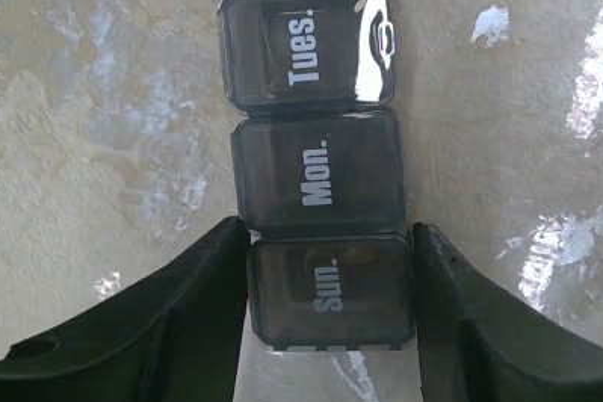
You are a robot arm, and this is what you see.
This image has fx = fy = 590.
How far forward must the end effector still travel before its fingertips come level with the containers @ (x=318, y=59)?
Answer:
1.8 centimeters.
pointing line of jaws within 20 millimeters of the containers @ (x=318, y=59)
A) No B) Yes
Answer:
A
